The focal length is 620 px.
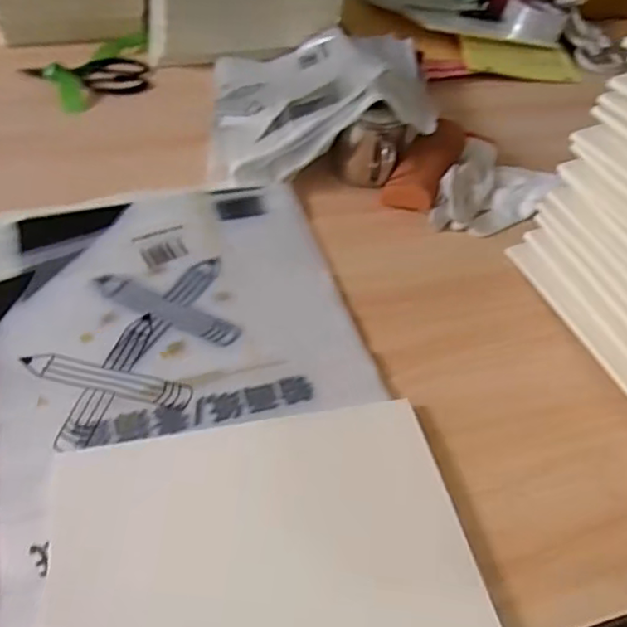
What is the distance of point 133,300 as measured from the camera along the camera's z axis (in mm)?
603

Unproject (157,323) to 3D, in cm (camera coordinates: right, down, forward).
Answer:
(-14.8, 0.9, 58.7)

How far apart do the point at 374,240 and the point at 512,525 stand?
1.123 ft

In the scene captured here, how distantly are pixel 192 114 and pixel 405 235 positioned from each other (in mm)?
346

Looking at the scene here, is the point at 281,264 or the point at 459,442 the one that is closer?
the point at 459,442

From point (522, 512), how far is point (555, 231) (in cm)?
30.8

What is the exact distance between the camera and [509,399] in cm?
56.9

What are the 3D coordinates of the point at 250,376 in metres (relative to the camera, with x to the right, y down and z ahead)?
(-0.057, 0.057, 0.556)

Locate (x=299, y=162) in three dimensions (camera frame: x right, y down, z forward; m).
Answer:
(-0.016, -0.176, 0.725)

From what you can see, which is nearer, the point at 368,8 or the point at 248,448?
the point at 248,448

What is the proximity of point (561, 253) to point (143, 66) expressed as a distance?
2.127 ft

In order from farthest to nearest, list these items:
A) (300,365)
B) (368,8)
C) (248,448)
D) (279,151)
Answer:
1. (368,8)
2. (279,151)
3. (300,365)
4. (248,448)

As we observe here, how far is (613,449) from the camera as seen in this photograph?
1.747 feet

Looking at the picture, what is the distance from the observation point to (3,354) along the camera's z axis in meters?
0.541

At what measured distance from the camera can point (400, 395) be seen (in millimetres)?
566

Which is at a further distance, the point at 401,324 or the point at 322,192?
the point at 322,192

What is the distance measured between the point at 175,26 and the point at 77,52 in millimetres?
176

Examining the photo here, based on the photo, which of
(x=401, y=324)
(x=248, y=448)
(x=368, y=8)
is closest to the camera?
(x=248, y=448)

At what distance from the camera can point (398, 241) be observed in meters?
0.709

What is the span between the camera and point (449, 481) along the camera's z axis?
50.8 centimetres

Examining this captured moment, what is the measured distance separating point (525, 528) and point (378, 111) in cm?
46.2

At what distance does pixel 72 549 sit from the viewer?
1.420 feet

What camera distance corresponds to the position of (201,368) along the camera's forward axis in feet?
1.831
